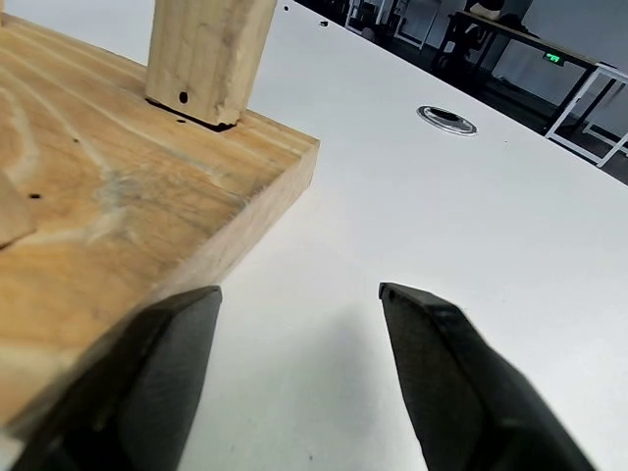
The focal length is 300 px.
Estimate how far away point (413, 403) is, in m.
0.077
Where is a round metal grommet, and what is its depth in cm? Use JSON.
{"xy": [444, 120], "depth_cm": 31.7}
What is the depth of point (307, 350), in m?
0.111
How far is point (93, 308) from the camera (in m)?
0.079
